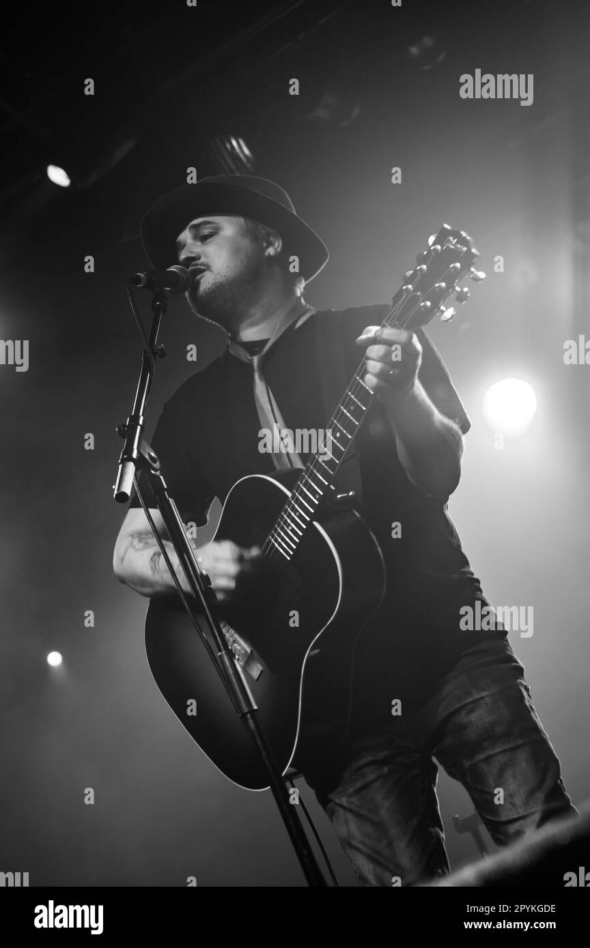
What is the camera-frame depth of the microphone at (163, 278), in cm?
181.2
